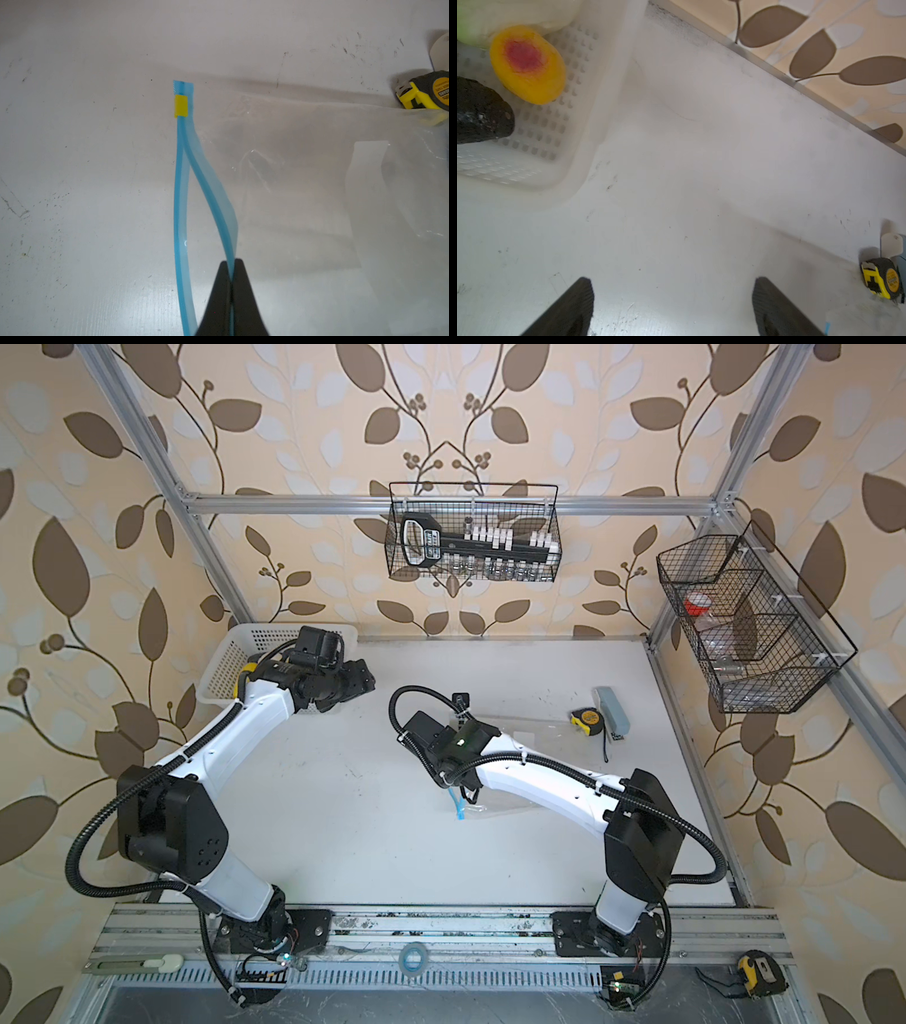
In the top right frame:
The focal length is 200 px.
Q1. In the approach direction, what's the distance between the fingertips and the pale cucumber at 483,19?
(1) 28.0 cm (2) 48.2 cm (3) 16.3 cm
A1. 3

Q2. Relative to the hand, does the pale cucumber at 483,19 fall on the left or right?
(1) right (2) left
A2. 2

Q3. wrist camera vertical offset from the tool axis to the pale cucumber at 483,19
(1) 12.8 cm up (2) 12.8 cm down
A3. 1

